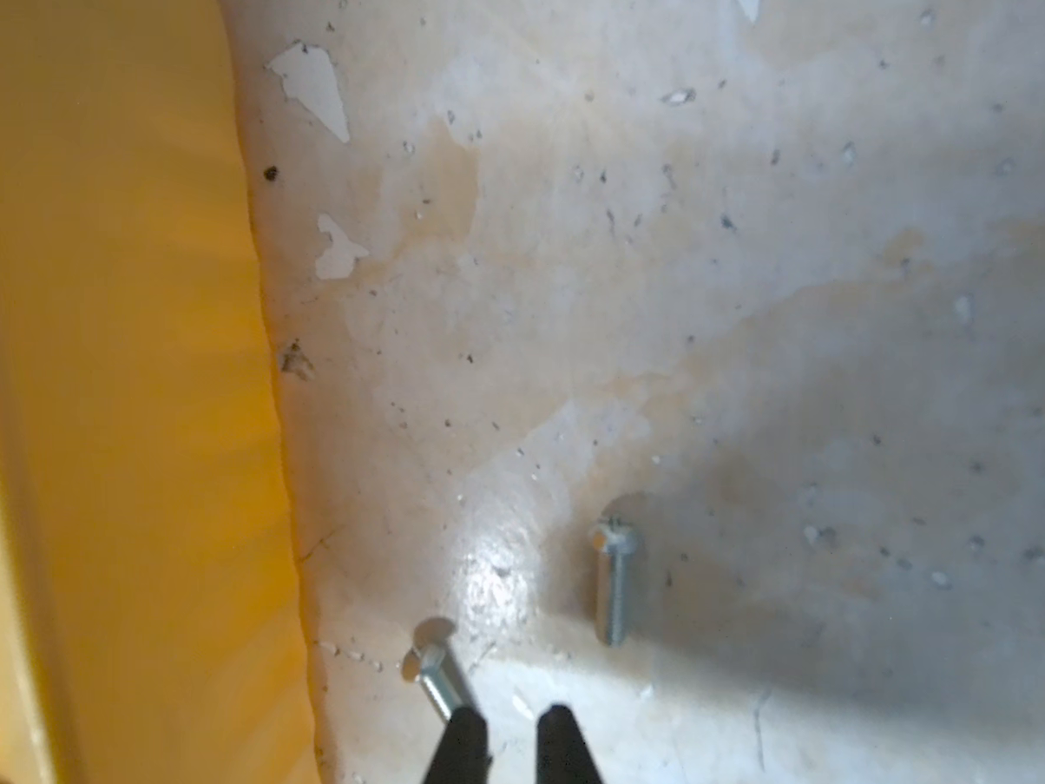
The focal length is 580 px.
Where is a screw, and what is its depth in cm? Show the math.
Pixel: (616, 539)
Opposite edges: (615, 518), (615, 646)
Size in the image = 646 - 518 = 128 px
Real size ≈ 2.4 cm
Distance = focal length × real size / size in the image = 580 × 2.4 / 128 = 10.9 cm
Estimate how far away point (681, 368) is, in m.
0.103
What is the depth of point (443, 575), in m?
0.121
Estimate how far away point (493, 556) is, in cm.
11.8
